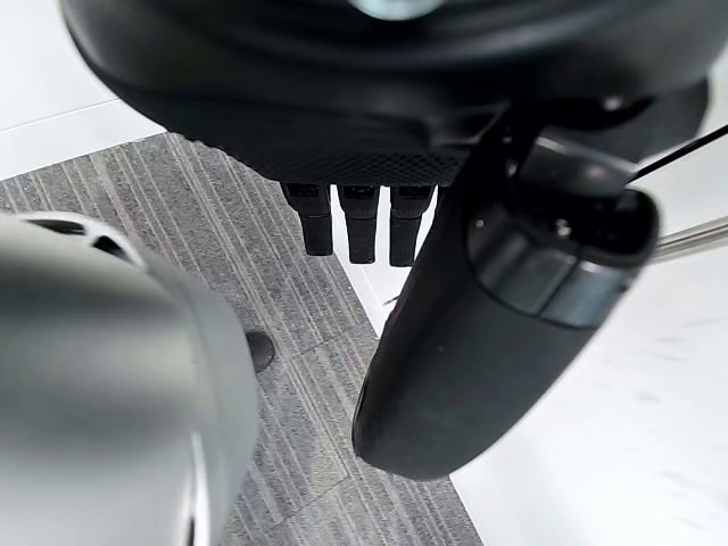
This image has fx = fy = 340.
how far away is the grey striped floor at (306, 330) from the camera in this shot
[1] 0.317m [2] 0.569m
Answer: 2
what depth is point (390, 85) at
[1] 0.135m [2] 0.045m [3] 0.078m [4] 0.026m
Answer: 2
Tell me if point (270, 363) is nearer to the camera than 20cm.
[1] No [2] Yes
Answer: 1
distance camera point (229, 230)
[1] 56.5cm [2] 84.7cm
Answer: 1
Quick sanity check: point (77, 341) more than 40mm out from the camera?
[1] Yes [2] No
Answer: 1
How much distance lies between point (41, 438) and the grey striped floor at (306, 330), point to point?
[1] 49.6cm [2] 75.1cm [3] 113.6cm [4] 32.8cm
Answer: 1
